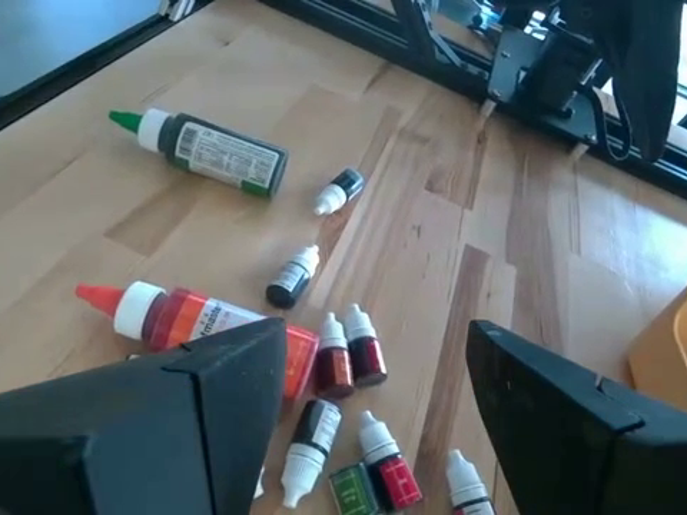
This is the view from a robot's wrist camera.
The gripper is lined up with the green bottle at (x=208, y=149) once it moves 0.095 metres left and 0.017 metres up.
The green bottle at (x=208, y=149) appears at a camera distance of 0.296 metres.
